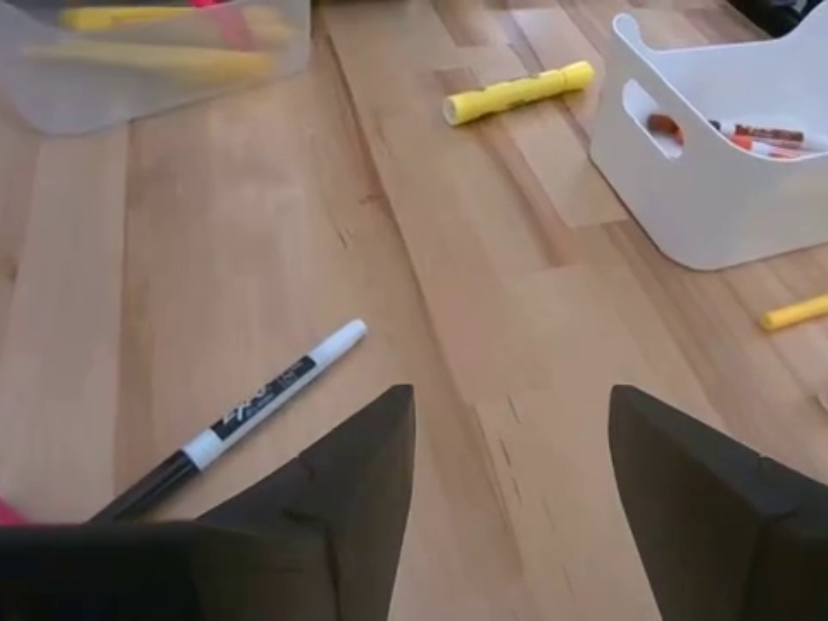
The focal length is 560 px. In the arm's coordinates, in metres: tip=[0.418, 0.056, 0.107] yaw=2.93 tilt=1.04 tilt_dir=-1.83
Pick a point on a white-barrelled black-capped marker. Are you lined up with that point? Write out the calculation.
White-barrelled black-capped marker: pixel (254, 420)
Spot straight below the gripper: (468, 571)
Error right in the image ≈ -0.087 m
Error up in the image ≈ 0.053 m
Image right, in the arm's axes = (cos(yaw), sin(yaw)) = (cos(2.93), sin(2.93)) = (-0.978, 0.210)
Image up, in the arm's axes = (-sin(yaw), cos(yaw)) = (-0.210, -0.978)
Move = error right * image right + error up * image up = -0.087 * (-0.978, 0.210) + 0.053 * (-0.210, -0.978) = (0.074, -0.070) m
Goal = tip + move = (0.418, 0.056) + (0.074, -0.070) = (0.492, -0.014) m
Distance to move = sqrt(0.074^2 + (-0.070)^2) = 0.102 m
Lined up (within 0.02 m)? 0.102 >= 0.02, so no
